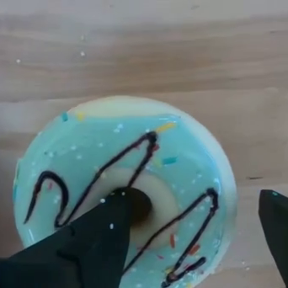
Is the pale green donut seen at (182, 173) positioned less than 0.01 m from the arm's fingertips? nope
